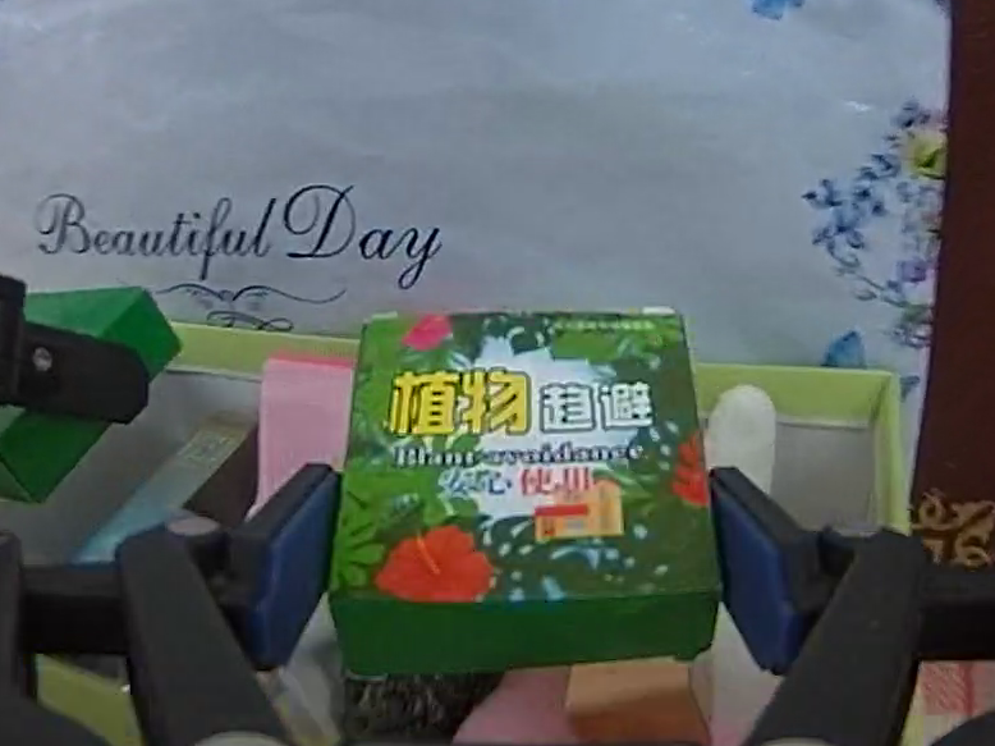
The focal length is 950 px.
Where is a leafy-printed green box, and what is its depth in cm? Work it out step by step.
Location: (524, 467)
Endpoints: (342, 497), (704, 484)
Span in pixels = sqrt((704 - 342)^2 + (497 - 484)^2) = 362 px
True span: about 5.2 cm
Distance from the camera = focal length * true span / span in pixels = 950 * 5.2 / 362 = 13.6 cm
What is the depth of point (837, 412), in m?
0.284
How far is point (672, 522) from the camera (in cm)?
12.8
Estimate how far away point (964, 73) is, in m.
0.243
